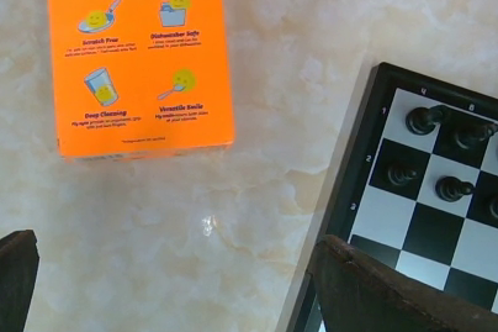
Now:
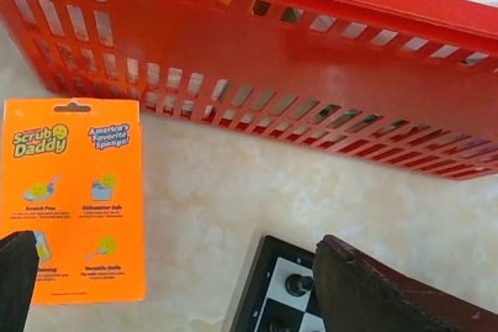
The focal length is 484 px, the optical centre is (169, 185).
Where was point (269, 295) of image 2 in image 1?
[385, 135]
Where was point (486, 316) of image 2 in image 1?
on the gripper
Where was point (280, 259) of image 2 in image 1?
[399, 91]
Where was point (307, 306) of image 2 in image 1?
[434, 146]
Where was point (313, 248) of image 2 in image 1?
[441, 75]
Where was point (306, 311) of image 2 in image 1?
[433, 152]
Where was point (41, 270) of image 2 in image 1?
[108, 115]
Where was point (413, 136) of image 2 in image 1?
out of view
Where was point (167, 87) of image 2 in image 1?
out of view
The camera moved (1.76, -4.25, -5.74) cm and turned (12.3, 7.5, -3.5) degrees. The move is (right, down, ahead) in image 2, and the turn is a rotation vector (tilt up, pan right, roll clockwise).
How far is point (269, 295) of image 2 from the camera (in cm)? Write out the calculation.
In image 1: (385, 135)
Lens distortion: small
With the camera's turn undone = (385, 135) rotated by (-12.3, -7.5, 3.5) degrees = (313, 250)
Parallax in y = 250 - 295 = -45 px
Pixels from centre = 250 - 185 = 65 px
Depth = (focal length × move down - pixels from centre × move ahead) / parallax = (484 × (-4.25) - 65 × (-5.74)) / (-45) = (-2057 - (-373.1)) / (-45) = -1683.9 / (-45) = 37.4 cm
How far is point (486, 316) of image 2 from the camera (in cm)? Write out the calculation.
In image 1: it moves with the camera, so can't triangulate
Depth by eye ≈ 8.4 cm
